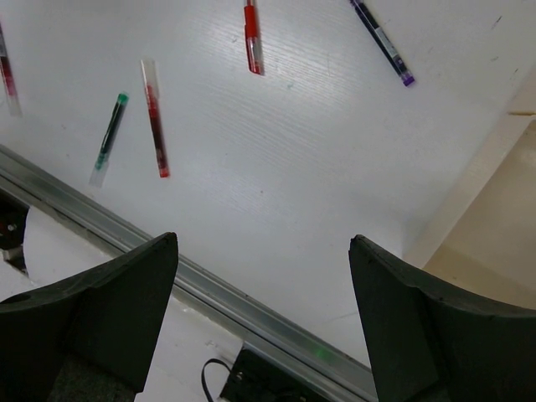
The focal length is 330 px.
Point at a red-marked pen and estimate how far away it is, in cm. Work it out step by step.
Pixel: (147, 63)
Edge pixels: (147, 58), (164, 177)
Span in the image = √((164 − 147)² + (177 − 58)²) = 120 px
True span ≈ 14.4 cm
Depth = focal length × true span ÷ span in the image = 330 × 14.4 ÷ 120 = 39.6 cm
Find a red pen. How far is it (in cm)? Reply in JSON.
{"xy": [13, 105], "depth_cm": 48.6}
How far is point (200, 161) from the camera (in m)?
0.399
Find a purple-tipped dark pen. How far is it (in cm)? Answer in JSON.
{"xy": [373, 27], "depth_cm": 29.6}
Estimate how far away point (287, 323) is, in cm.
41.7
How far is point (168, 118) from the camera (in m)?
0.399
